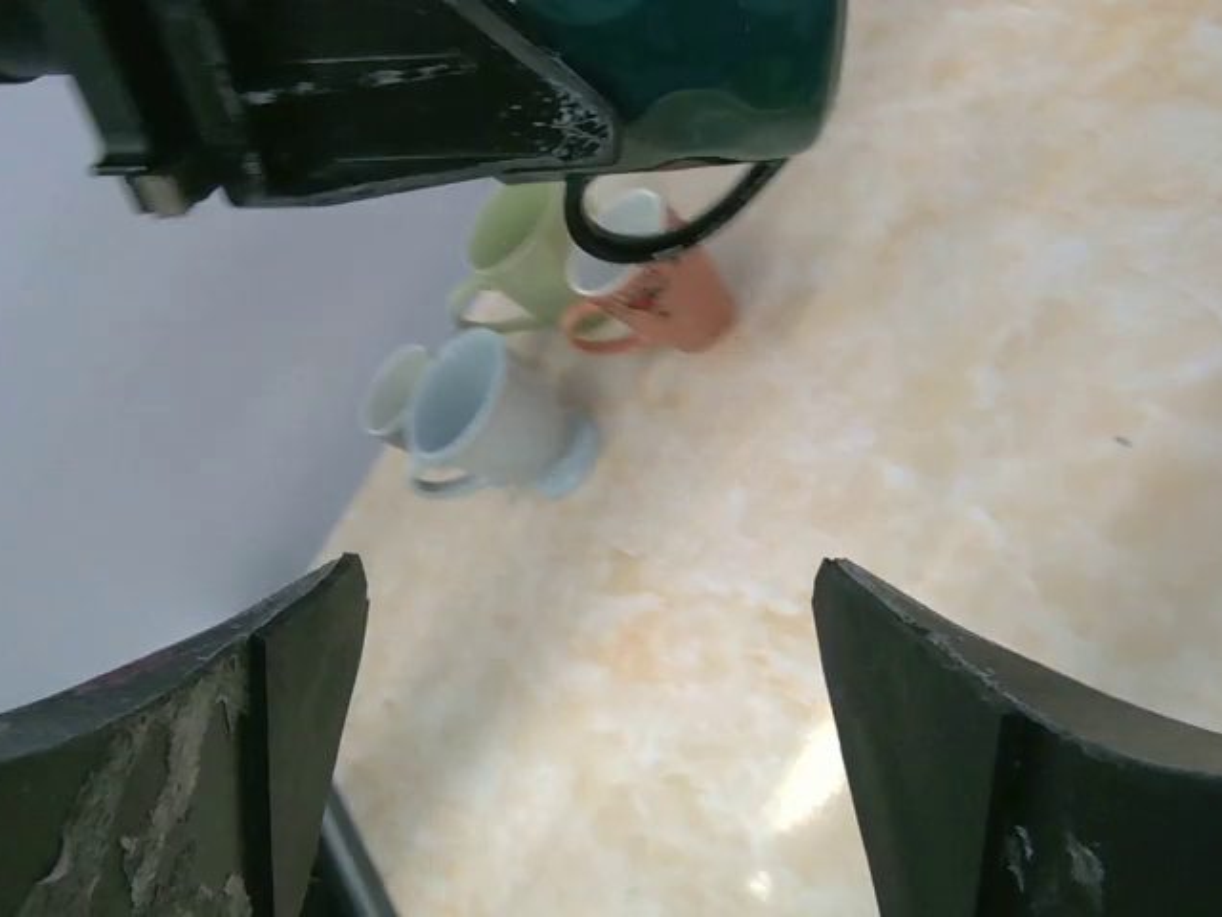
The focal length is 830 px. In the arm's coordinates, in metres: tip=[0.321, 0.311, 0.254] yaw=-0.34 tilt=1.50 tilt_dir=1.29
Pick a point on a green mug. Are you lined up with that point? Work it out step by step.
Green mug: at (508, 276)
Where the gripper would land if lowered straight down: (1003, 808)
Offset right in the image ~ -0.198 m
Offset up in the image ~ 0.340 m
Image right, in the arm's axes = (cos(yaw), sin(yaw)) = (cos(-0.34), sin(-0.34)) = (0.943, -0.333)
Image up, in the arm's axes = (-sin(yaw), cos(yaw)) = (0.333, 0.943)
Move = offset right * image right + offset up * image up = -0.198 * (0.943, -0.333) + 0.340 * (0.333, 0.943) = (-0.073, 0.387) m
Goal = tip + move = (0.321, 0.311) + (-0.073, 0.387) = (0.248, 0.698) m
Distance to move = sqrt((-0.073)**2 + 0.387**2) = 0.394 m
Lined up (within 0.02 m)? 0.394 >= 0.02, so no
